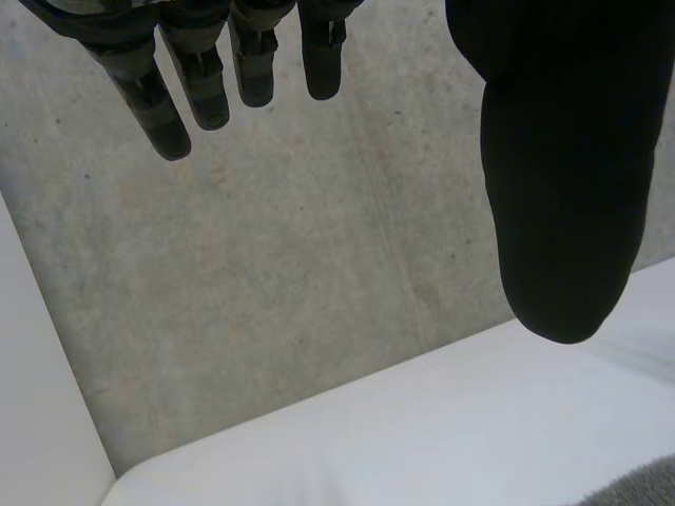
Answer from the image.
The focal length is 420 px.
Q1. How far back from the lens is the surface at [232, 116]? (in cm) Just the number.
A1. 68

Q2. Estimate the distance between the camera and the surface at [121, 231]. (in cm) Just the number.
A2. 66

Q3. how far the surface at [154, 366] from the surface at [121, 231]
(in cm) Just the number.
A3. 23

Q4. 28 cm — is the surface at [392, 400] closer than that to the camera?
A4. no

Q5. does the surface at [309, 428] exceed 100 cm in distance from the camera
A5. no

